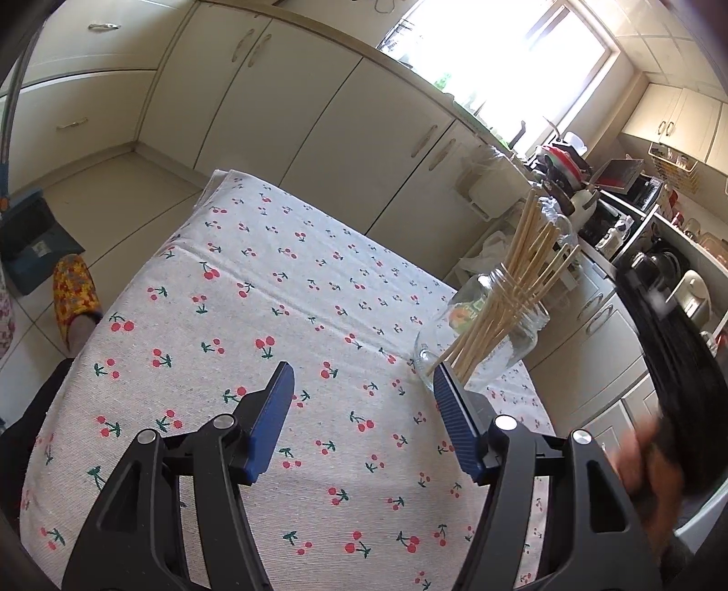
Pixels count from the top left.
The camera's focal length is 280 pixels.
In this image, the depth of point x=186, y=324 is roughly 138 mm.
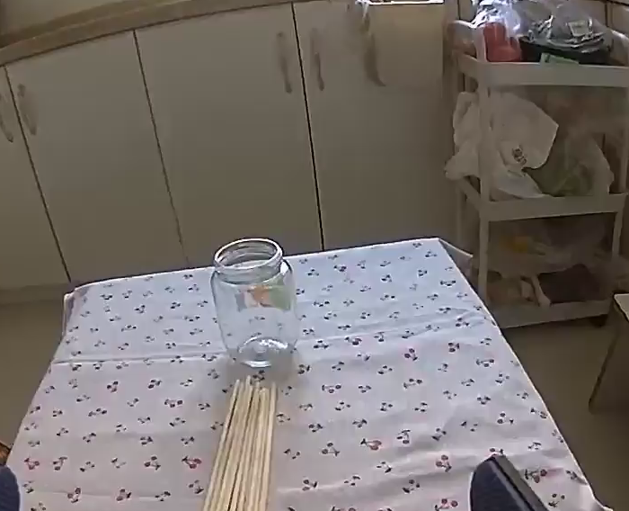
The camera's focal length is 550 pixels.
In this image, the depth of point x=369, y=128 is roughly 1256 mm.
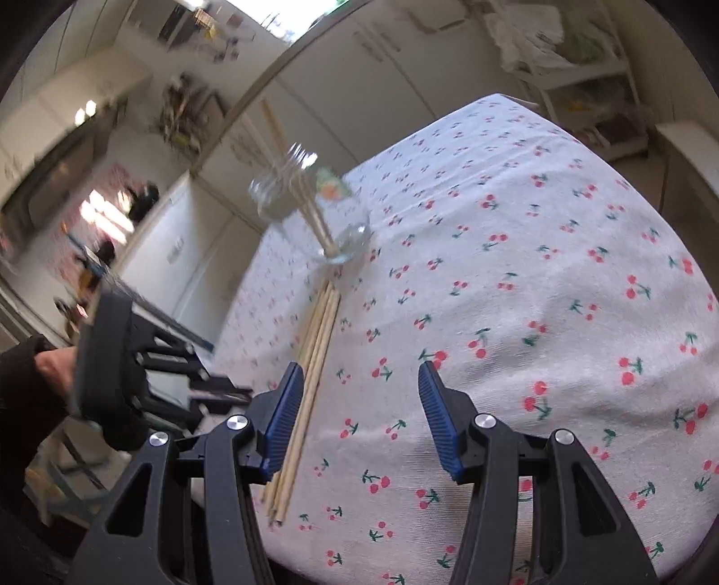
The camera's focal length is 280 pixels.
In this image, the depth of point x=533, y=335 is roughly 117 mm.
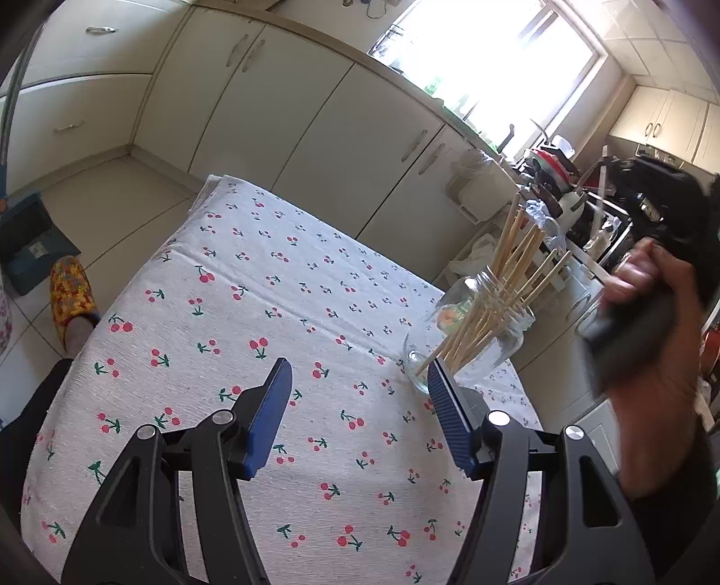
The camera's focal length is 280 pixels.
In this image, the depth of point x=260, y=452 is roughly 72 mm.
